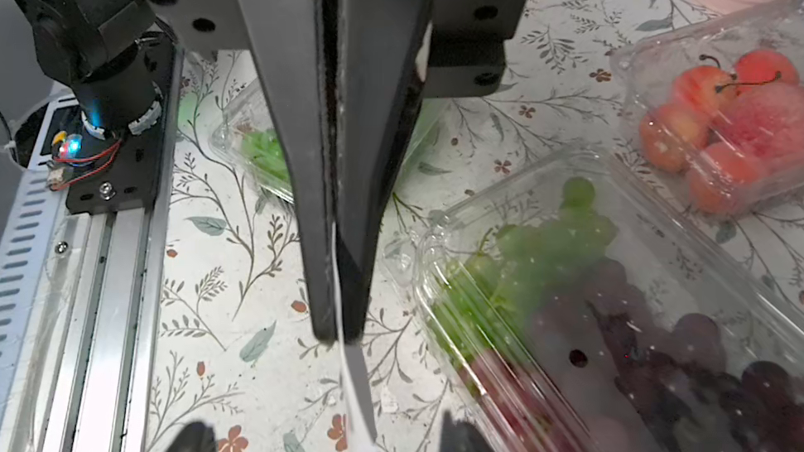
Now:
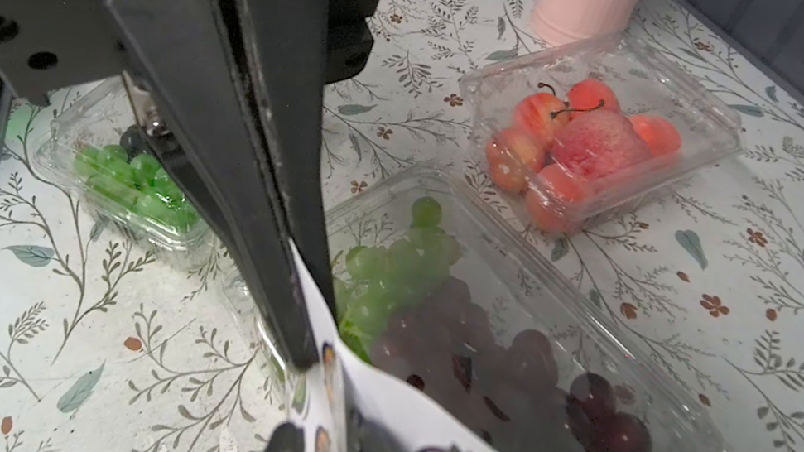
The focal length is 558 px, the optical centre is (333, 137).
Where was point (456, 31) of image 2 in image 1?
[601, 2]
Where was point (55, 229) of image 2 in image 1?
[225, 203]
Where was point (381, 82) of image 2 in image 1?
[521, 59]
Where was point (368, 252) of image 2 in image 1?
[517, 229]
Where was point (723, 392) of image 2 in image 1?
out of view
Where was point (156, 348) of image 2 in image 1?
hidden
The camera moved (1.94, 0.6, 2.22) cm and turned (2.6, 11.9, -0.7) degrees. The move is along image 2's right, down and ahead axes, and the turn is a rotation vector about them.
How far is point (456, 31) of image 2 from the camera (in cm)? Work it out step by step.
Match in image 1: (601, 2)
Lens distortion: small, but non-square pixels can throw off triangulation
Depth by eye ≈ 57.7 cm
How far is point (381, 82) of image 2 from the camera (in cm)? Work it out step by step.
Match in image 1: (521, 59)
Lens distortion: small
Corrected for the turn = (521, 59) rotated by (-2.6, -11.9, 0.7) degrees = (399, 89)
Disparity in x = 399 − 381 = 18 px
Pixels from centre = 399 − 333 = 66 px
Depth = (focal length × move right − pixels from centre × move ahead) / disparity = (558 × 1.94 − 66 × 2.22) / 18 = (1082.52 − 146.52) / 18 = 936 / 18 = 52.0 cm
